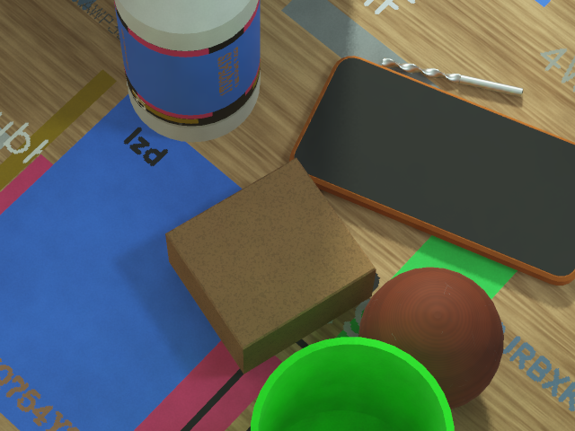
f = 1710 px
What's the distance to the ball seen at (x=439, y=328) from the camera position?
(A) 1067 millimeters (B) 702 millimeters
B
Estimate the true distance between the phone seen at (x=444, y=167) and the ball seen at (x=439, y=328).
(A) 20 millimeters (B) 63 millimeters (C) 112 millimeters (D) 35 millimeters
C
What depth does the camera see the phone seen at (x=444, y=167) at?
(A) 1303 millimeters (B) 790 millimeters
B
